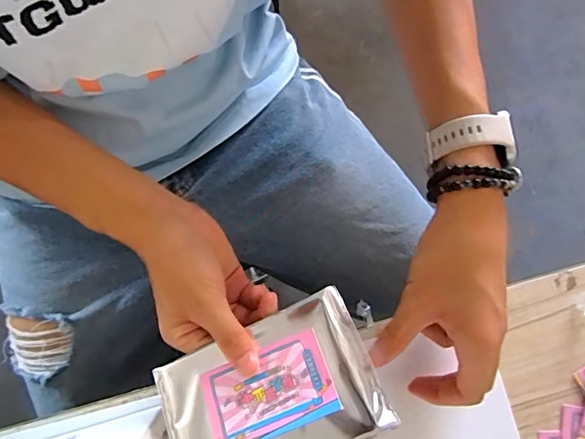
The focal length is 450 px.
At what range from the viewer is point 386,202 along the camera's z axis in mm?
477

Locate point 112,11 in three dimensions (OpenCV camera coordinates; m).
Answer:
(-0.116, -0.134, 0.292)

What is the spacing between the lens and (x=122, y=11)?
294 mm

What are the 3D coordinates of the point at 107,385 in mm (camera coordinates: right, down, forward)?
(-182, 164, 454)

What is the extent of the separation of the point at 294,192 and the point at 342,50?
984 millimetres

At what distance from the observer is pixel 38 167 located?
0.315 meters

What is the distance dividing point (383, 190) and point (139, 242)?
263mm

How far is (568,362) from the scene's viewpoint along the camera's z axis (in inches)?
13.70

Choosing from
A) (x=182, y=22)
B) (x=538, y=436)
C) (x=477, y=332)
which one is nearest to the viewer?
(x=477, y=332)

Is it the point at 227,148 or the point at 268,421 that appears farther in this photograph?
the point at 227,148

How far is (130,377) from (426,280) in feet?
1.055

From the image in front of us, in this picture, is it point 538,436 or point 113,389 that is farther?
point 113,389

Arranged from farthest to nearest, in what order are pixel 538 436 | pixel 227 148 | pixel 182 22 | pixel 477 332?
pixel 227 148 > pixel 538 436 > pixel 182 22 > pixel 477 332

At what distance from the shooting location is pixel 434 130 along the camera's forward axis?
0.950 feet

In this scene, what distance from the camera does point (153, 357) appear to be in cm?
45.1

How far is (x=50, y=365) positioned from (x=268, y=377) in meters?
0.264

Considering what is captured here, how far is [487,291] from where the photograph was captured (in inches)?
10.79

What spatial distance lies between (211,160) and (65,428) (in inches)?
9.70

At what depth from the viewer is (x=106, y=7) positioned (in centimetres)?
29.0

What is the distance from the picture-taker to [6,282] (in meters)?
0.448

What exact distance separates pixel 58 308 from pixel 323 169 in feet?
0.935

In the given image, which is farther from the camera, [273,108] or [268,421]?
[273,108]

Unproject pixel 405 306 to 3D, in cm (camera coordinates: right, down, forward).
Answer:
(7.5, 5.7, 29.4)
